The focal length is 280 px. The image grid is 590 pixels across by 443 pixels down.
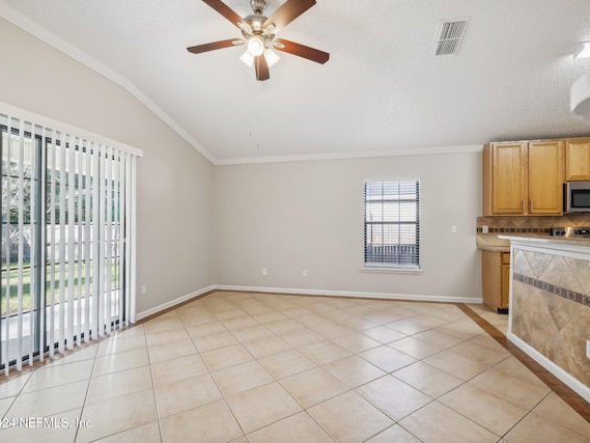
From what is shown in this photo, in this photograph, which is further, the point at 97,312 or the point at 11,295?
the point at 97,312

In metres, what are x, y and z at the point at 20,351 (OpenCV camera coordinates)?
(-2.29, 1.08, 2.46)

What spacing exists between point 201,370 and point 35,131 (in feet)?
8.35

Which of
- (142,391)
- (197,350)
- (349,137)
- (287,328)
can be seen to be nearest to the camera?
(142,391)

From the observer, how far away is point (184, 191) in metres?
4.55

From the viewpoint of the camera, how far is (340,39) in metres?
2.59

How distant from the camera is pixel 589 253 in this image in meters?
1.92

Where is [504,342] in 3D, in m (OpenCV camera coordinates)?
(2.19, 1.27, 2.79)

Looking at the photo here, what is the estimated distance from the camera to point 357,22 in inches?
94.2

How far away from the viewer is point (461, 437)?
1607 mm

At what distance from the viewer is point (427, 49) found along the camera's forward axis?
2578mm

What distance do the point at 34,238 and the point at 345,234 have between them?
3.83 metres

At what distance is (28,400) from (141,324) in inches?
59.1

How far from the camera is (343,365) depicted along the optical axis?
2463mm

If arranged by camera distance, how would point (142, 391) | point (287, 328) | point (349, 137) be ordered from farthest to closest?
point (349, 137) → point (287, 328) → point (142, 391)

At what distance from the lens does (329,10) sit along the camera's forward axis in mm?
2315

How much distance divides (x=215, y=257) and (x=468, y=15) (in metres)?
4.93

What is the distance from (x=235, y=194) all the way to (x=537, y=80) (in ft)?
14.9

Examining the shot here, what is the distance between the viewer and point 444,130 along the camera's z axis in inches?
151

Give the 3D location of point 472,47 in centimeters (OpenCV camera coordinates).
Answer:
(165, -162, 250)

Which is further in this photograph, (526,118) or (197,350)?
(526,118)

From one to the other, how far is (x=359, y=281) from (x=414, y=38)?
3454mm

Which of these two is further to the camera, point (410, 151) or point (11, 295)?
point (410, 151)
